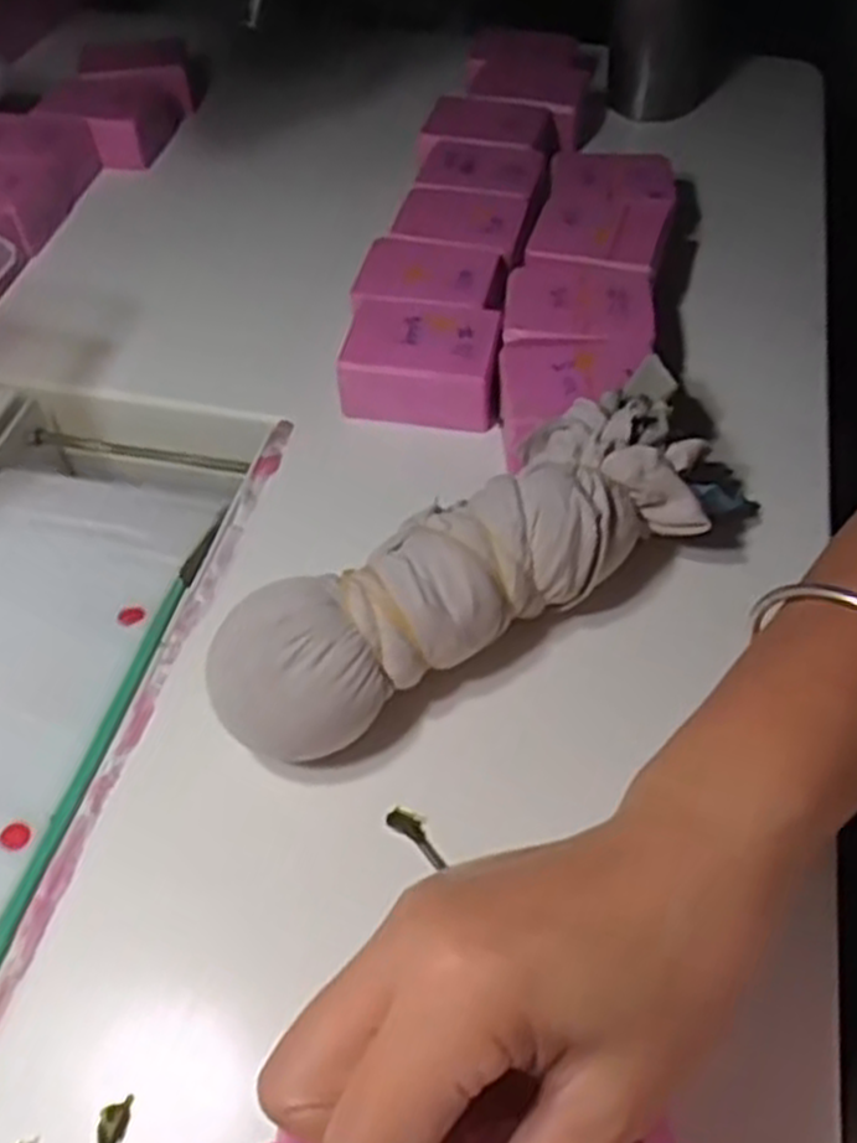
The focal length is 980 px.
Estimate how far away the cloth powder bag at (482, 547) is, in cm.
38.9
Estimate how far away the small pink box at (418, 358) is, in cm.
47.4
